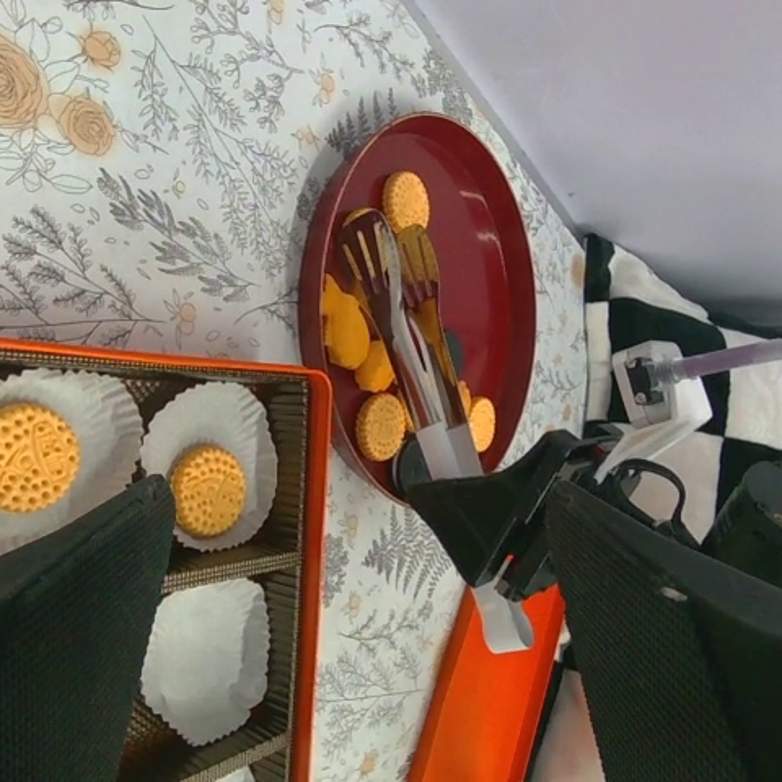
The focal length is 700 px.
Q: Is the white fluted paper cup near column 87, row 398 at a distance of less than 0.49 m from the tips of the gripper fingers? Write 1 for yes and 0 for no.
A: 1
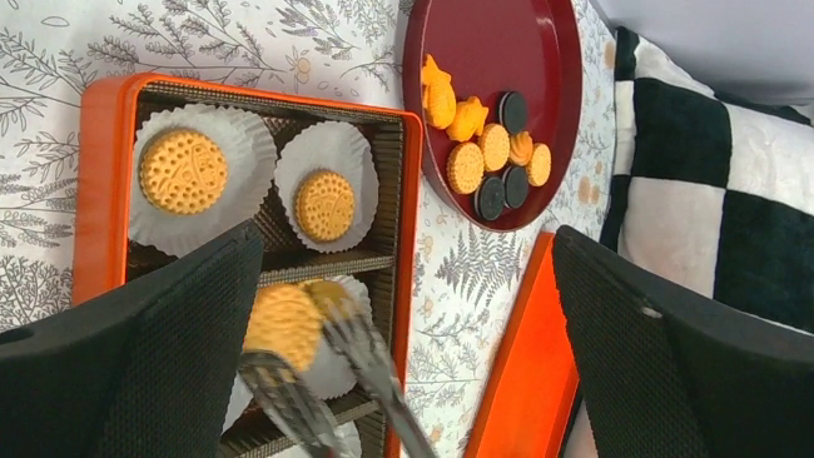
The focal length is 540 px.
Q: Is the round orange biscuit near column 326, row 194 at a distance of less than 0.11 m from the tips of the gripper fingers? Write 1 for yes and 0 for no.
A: 0
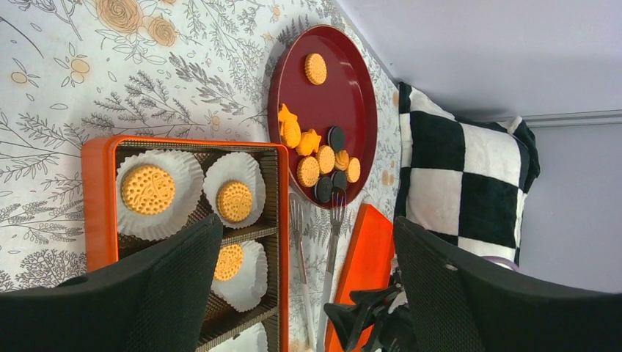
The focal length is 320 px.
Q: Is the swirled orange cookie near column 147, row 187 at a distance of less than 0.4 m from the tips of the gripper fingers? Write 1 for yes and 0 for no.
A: 1
